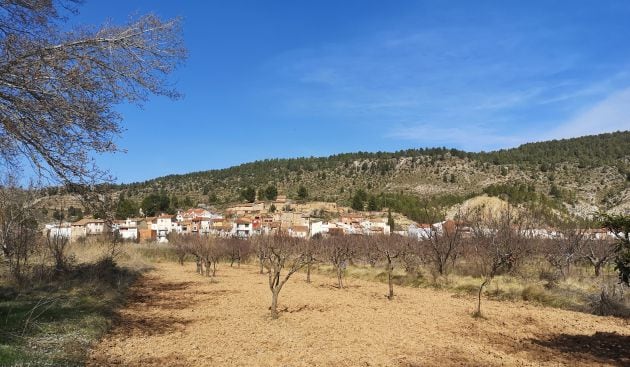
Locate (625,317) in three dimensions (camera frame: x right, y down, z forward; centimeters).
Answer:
(1010, 436, 1454)

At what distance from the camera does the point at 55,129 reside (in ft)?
22.0

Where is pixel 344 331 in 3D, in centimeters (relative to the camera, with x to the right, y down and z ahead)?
(79, 395, 1195)

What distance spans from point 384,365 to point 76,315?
7.65 meters

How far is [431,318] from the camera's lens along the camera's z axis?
1406 cm

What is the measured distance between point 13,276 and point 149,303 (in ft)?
14.8

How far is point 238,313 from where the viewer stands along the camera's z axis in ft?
49.0

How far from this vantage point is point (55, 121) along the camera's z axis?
664cm

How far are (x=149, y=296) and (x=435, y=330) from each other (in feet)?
39.0

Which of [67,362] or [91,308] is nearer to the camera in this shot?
[67,362]

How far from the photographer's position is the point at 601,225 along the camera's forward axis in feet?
29.0

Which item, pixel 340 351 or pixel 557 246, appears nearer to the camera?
pixel 340 351

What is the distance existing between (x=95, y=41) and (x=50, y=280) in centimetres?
1287

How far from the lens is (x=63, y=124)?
6719 millimetres

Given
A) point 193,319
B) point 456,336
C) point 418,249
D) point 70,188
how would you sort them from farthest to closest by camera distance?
point 418,249, point 193,319, point 456,336, point 70,188

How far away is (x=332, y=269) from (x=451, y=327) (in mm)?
20296

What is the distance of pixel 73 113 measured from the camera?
6.68m

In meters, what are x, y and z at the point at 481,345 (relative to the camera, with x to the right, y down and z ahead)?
(3.97, 3.86, 10.66)

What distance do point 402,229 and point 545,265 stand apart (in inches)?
1950

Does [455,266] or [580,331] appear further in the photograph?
[455,266]

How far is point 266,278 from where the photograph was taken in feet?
96.6

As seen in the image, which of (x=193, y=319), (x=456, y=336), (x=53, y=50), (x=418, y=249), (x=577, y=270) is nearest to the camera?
(x=53, y=50)

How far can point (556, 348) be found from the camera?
10516mm
